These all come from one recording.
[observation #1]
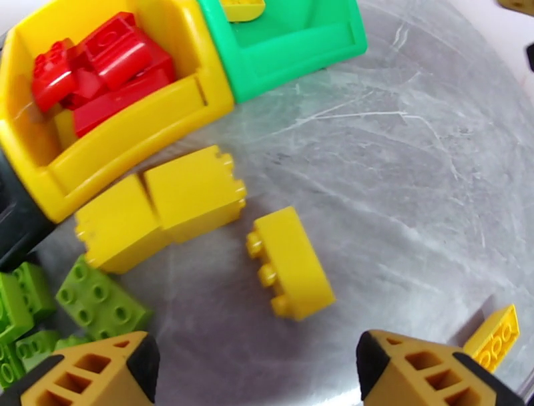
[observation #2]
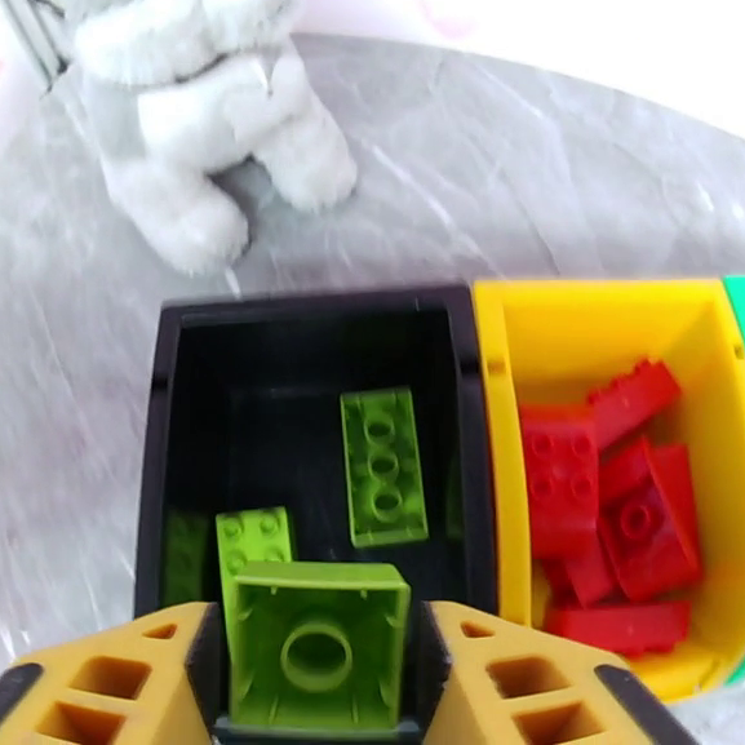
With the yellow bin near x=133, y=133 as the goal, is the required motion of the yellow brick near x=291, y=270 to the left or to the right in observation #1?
left
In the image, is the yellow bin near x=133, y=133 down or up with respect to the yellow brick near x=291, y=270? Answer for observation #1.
up
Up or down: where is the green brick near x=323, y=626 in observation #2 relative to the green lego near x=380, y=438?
down
